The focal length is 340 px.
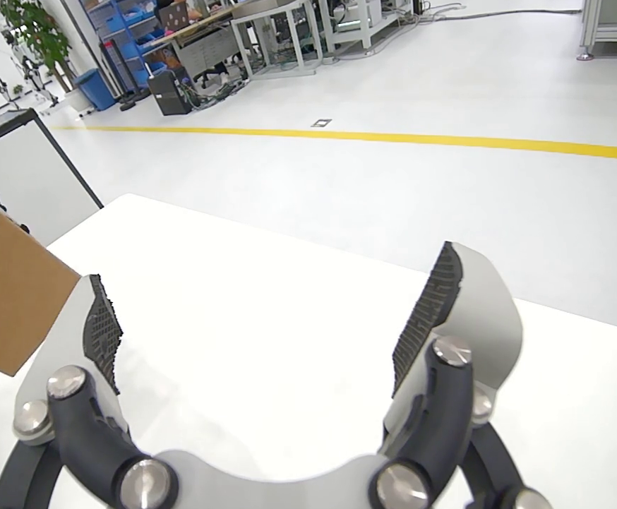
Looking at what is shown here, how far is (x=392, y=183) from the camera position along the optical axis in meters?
1.685

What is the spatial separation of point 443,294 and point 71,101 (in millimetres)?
6170

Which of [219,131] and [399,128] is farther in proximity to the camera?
[219,131]

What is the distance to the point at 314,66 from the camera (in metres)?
3.338

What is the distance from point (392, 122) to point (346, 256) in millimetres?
1946

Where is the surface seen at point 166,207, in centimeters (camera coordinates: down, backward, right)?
(-9.9, -69.5, -30.3)

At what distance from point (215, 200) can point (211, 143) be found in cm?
90.6

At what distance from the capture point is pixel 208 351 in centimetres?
39.2

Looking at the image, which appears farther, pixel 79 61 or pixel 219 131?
pixel 79 61

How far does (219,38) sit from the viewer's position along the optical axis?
11.547 ft

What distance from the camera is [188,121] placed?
3.196m

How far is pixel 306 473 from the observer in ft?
0.904

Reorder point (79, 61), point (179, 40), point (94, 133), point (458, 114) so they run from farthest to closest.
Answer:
point (79, 61), point (94, 133), point (179, 40), point (458, 114)

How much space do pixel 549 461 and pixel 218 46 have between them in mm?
4222

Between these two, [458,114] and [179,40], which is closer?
[458,114]

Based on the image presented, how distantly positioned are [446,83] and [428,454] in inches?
110.17

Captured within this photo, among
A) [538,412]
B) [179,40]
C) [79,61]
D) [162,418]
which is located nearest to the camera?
[538,412]

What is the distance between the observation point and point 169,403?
35.1cm

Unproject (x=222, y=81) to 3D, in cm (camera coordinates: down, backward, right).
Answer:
(-188.9, -360.9, -95.3)

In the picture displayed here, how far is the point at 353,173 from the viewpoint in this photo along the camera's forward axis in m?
1.840

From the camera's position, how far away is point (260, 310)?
0.422 m

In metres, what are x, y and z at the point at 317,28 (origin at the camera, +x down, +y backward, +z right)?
(-2.229, -3.296, 0.074)

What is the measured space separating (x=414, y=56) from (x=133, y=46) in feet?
11.304
